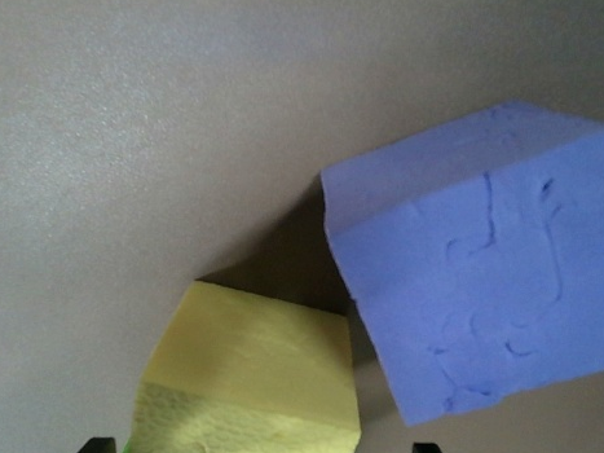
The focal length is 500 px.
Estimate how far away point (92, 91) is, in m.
0.156
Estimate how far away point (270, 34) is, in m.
0.147
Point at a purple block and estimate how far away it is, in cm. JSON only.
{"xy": [477, 231], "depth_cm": 10.7}
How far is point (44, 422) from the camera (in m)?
0.216
